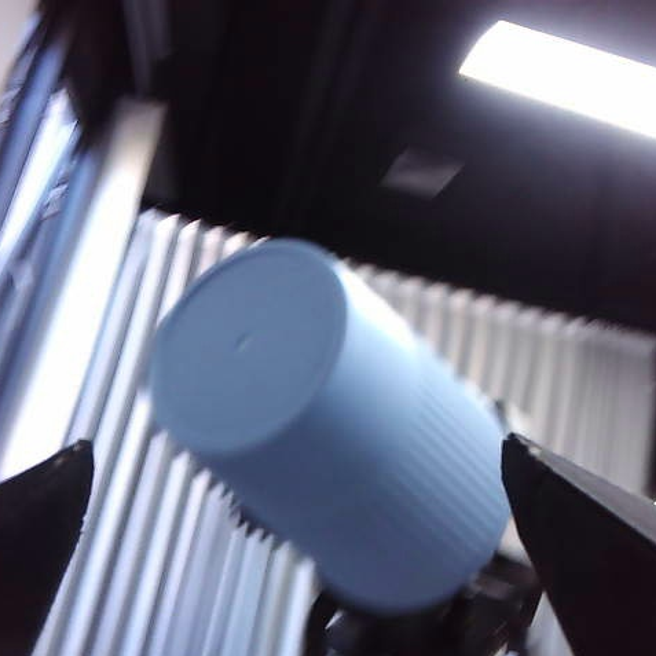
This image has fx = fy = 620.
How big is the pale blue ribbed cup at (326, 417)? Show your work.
Actual size: about 12.2 cm
Edges: (193, 286), (480, 567)
Apparent size = sqrt((480 - 193)^2 + (567 - 286)^2) = 402 px
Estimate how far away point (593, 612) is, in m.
0.101
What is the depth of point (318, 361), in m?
0.164
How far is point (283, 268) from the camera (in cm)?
18.6
